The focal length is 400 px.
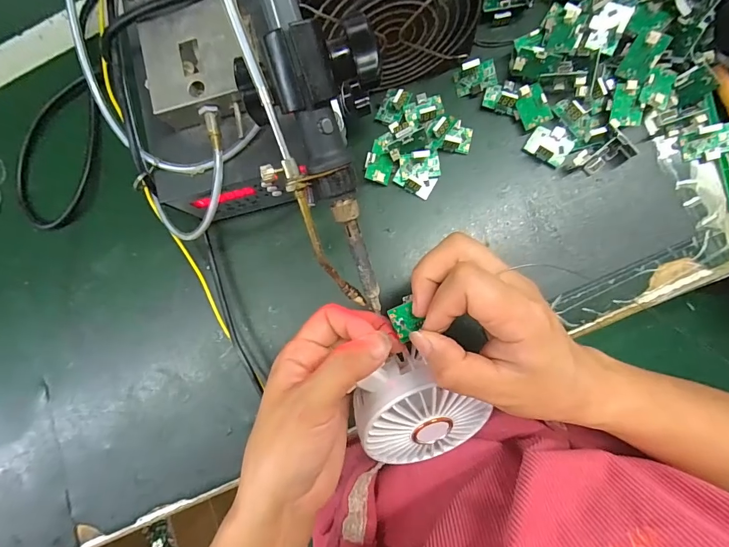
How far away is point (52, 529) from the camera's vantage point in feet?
1.092

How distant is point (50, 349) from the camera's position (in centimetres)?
34.2

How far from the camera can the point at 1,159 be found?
1.157 ft

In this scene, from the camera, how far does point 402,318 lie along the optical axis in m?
0.223

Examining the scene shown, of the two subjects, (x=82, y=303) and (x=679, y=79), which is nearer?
(x=679, y=79)

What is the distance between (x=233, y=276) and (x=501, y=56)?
0.277 m

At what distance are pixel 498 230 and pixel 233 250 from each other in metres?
0.214

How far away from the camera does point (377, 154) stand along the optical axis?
0.307 m

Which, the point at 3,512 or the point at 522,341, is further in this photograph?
the point at 3,512

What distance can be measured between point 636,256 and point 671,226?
3.3 centimetres

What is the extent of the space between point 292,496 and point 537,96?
12.21 inches

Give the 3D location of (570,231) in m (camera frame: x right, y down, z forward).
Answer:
(0.156, -0.032, 0.300)

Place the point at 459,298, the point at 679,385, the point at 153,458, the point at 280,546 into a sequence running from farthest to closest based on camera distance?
the point at 153,458 → the point at 679,385 → the point at 280,546 → the point at 459,298

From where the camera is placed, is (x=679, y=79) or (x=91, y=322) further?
(x=91, y=322)

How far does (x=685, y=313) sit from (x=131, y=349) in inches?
42.31

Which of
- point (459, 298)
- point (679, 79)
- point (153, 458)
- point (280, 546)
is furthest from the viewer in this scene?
point (153, 458)

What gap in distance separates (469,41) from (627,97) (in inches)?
4.75

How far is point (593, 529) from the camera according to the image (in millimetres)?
207

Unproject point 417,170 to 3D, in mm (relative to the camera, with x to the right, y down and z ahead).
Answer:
(41, -80, 307)

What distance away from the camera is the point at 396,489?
332 millimetres

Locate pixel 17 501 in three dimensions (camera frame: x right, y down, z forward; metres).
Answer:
(-0.294, 0.194, 0.335)

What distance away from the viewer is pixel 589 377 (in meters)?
0.211

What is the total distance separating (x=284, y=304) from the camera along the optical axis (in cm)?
32.6
